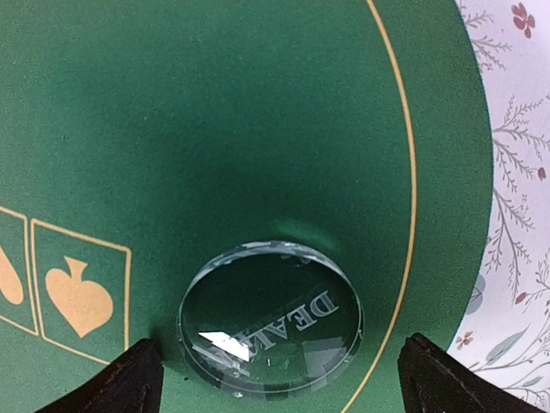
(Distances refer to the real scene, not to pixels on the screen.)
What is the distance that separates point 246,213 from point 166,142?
31mm

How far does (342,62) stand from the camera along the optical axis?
79mm

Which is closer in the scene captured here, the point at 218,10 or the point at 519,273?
the point at 218,10

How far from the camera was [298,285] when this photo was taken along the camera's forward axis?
87 mm

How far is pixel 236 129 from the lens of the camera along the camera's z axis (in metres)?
0.081

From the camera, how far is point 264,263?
0.282ft

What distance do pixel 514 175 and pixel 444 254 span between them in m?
0.047

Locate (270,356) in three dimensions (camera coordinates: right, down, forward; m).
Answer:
(-0.002, 0.051, 0.092)

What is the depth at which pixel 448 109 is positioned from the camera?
8.4cm

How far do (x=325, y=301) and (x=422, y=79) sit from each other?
0.253ft

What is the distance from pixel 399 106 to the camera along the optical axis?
0.271 feet

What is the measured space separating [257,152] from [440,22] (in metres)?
0.078

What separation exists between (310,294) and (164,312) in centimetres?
4.9

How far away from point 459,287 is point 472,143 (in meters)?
0.055

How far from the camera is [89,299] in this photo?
0.292 ft

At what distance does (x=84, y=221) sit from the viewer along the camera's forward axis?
0.273 ft

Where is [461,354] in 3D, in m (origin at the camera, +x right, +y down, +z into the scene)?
(0.088, 0.070, 0.110)

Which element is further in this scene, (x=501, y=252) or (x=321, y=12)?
(x=501, y=252)

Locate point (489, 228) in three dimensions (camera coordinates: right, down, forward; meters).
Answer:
(0.082, 0.009, 0.094)

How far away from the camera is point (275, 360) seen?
93 mm
